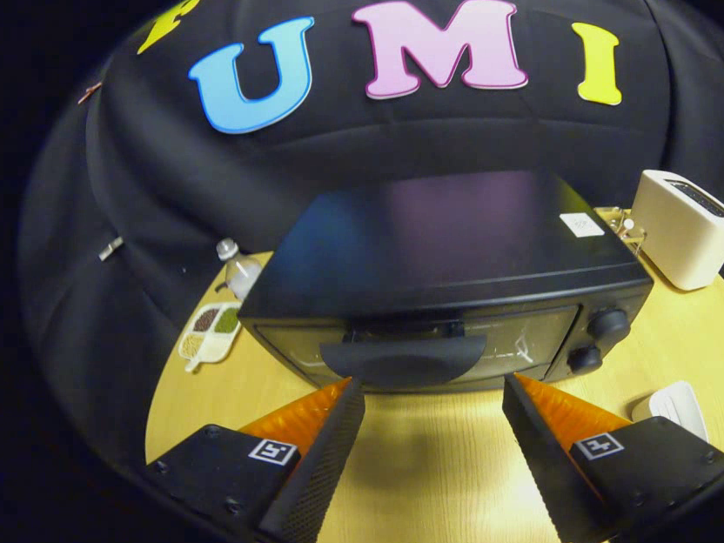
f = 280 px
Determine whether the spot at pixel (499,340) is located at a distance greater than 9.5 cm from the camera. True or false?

true

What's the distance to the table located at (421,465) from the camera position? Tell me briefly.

I'd estimate 23.1 cm.

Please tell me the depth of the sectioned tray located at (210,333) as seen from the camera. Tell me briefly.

It's 47.8 cm away.

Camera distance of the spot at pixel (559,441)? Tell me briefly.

Depth: 6.3 cm.

